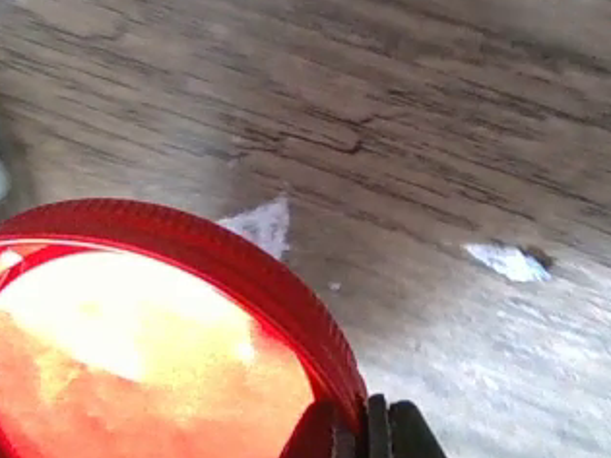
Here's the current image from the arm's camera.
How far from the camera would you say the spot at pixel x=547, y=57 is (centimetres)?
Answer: 10.2 cm
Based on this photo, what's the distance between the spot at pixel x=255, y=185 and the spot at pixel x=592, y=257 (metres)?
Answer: 0.055 m
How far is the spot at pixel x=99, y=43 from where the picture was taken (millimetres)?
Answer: 130 mm
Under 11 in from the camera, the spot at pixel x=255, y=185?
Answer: yes
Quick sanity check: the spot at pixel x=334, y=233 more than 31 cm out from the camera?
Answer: no
